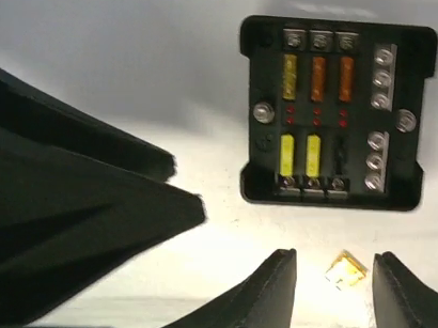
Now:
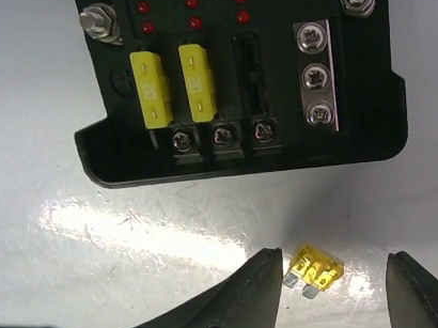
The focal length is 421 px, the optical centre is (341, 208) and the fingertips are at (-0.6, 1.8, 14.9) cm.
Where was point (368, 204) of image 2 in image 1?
[388, 235]
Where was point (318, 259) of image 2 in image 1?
[350, 264]
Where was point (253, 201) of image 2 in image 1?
[326, 223]
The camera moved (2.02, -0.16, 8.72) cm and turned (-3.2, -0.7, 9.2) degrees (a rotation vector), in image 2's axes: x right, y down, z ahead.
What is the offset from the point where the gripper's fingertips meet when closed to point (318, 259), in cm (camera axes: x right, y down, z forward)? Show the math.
Match in image 1: (350, 264)
Lens distortion: small
Corrected for the turn = (350, 264) rotated by (3.2, 0.7, -9.2) degrees = (362, 238)
Shift in x = 362 − 318 = 44 px
Pixels from centre = 362 − 341 = 21 px
Depth = (focal length × move right − pixels from centre × move ahead) / shift = (421 × 2.02 − 21 × 8.72) / 44 = (850.42 − 183.12) / 44 = 667.3 / 44 = 15.2 cm
Right of the camera = (x − centre x) × depth / focal length = (318 − 341) × 15.2 / 421 = -0.8 cm
Down from the camera = (y − centre y) × depth / focal length = (259 − 208) × 15.2 / 421 = 1.8 cm
Offset = (right, down, depth) − fingertips = (-0.8, 1.8, 15.2) − (-0.6, 1.8, 14.9) = (-0.2, 0.0, 0.3) cm
Between the fingers? yes
